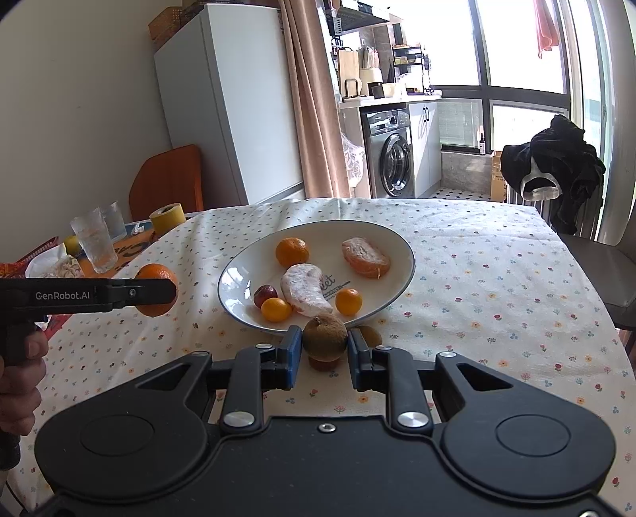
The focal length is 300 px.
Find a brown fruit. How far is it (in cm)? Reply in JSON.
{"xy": [325, 333], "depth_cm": 12.7}
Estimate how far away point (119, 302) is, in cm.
14.5
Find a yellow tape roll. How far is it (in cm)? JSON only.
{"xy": [164, 219], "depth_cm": 58.1}
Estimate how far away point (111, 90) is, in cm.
94.1
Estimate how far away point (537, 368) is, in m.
0.189
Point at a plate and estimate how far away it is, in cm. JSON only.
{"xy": [254, 268], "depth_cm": 35.8}
